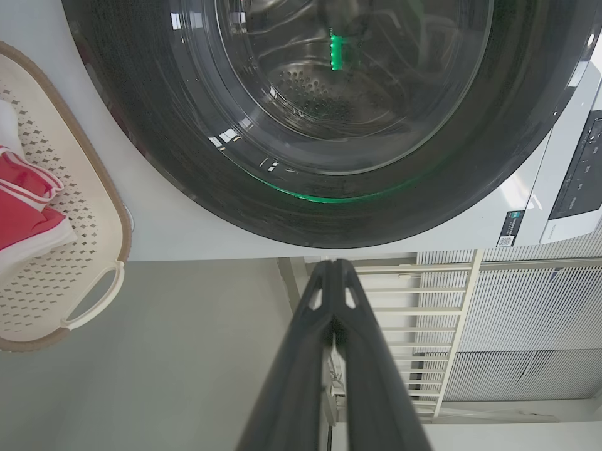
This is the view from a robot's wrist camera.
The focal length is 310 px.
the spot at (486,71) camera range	0.309 metres
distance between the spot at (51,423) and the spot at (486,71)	0.819 metres
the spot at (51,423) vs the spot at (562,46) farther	the spot at (51,423)
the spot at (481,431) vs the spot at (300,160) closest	the spot at (300,160)
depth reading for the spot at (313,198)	0.433 metres
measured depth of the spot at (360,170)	0.424 metres
